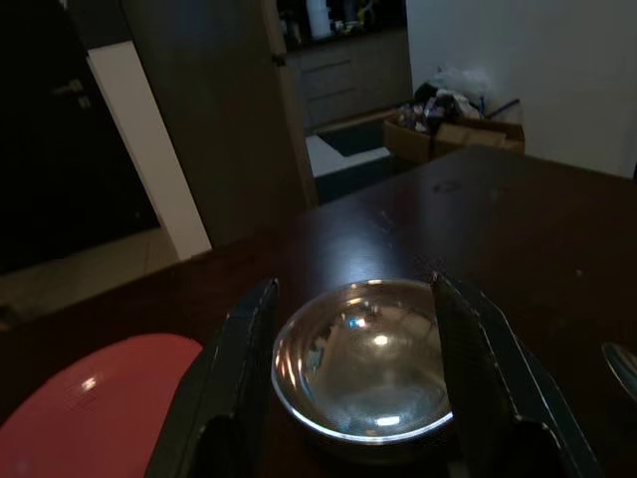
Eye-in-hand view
**Question:** Length of the straight line joining pixel (448, 254) and pixel (462, 298)? (in metres) Number only.
**Answer:** 0.447

**Question:** Range to pixel (621, 379)? (in metres) Number only.
**Answer:** 0.315

**Question:** Give me the direct distance from pixel (565, 319) to pixel (368, 272). (in metres) Number only.
**Answer:** 0.223

